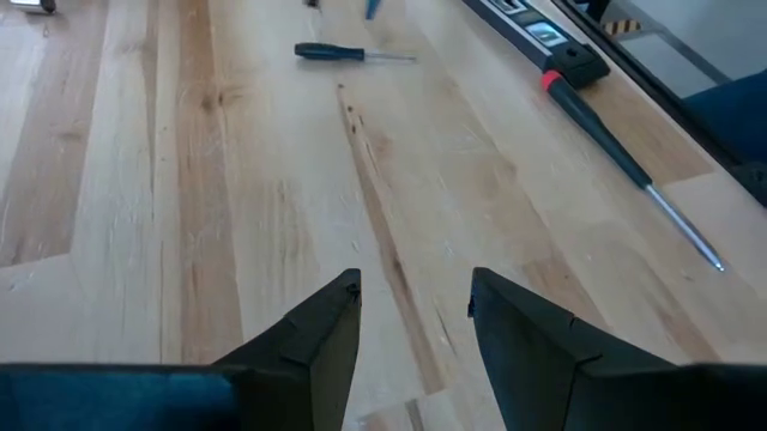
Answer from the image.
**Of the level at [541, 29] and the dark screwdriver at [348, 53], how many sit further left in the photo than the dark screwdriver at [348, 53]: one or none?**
none

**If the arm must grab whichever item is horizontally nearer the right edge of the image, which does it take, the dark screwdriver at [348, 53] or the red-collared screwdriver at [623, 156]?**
the red-collared screwdriver

